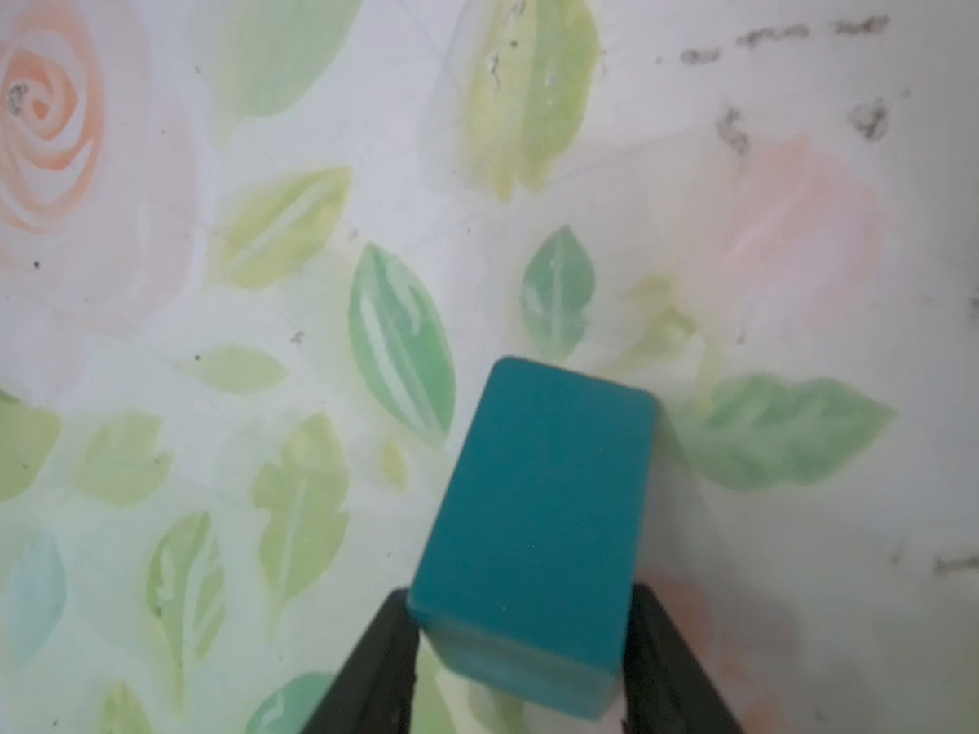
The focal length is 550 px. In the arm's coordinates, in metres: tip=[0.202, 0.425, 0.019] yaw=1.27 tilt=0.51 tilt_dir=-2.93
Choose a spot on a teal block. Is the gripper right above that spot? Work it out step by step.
Teal block: at (545, 504)
Going straight down, the gripper lands at: (522, 610)
Error right in the image ≈ 0.006 m
Error up in the image ≈ 0.021 m
Image right, in the arm's axes = (cos(yaw), sin(yaw)) = (cos(1.27), sin(1.27)) = (0.296, 0.955)
Image up, in the arm's axes = (-sin(yaw), cos(yaw)) = (-0.955, 0.296)
Move = error right × image right + error up × image up = 0.006 × (0.296, 0.955) + 0.021 × (-0.955, 0.296) = (-0.018, 0.012) m
Goal = tip + move = (0.202, 0.425) + (-0.018, 0.012) = (0.184, 0.437) m
Length of the move = √((-0.018)² + 0.012²) = 0.022 m
Lined up (within 0.02 m)? 0.022 ≥ 0.02, so no
